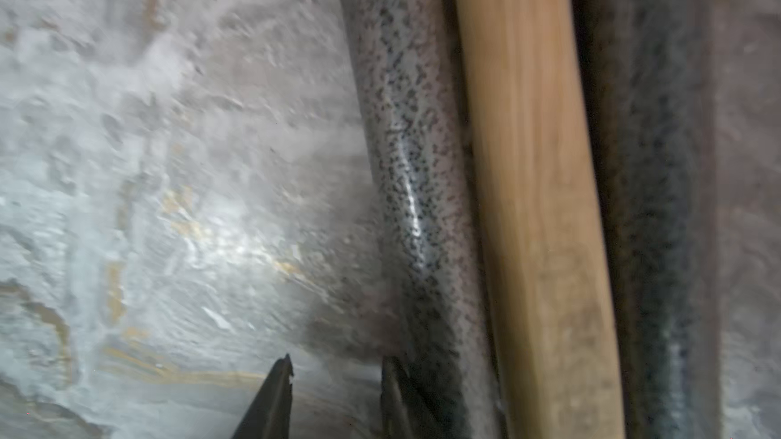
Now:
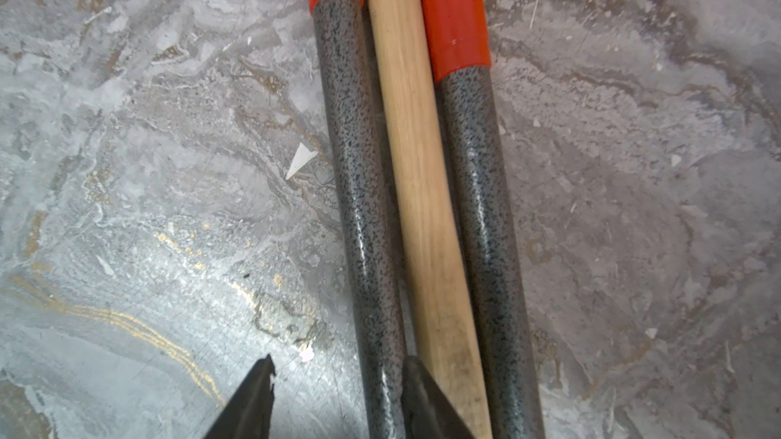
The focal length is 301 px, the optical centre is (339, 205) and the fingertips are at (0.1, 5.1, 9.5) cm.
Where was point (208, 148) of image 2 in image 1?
[330, 120]
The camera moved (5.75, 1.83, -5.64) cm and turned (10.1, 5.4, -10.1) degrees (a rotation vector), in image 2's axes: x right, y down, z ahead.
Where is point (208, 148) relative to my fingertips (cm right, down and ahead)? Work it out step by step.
Match in image 1: (330, 120)
Lens distortion: small
With the camera's turn undone = (330, 120) rotated by (-10.1, -5.4, 10.1) degrees = (312, 172)
Shift in x = 312 - 208 = 104 px
Pixels from centre = 312 - 339 = -27 px
Depth = (focal length × move right - pixels from centre × move ahead) / shift = (301 × 5.75 - (-27) × (-5.64)) / 104 = (1730.75 - 152.28) / 104 = 1578.47 / 104 = 15.2 cm
Right of the camera ≈ -6.6 cm
Down from the camera ≈ -2.7 cm
From the fingertips = (right, down, depth) - fingertips = (-6.6, -2.7, 15.2) - (0.1, 5.1, 9.5) = (-6.7, -7.8, 5.7) cm
Would the fingertips close on that exact spot? no
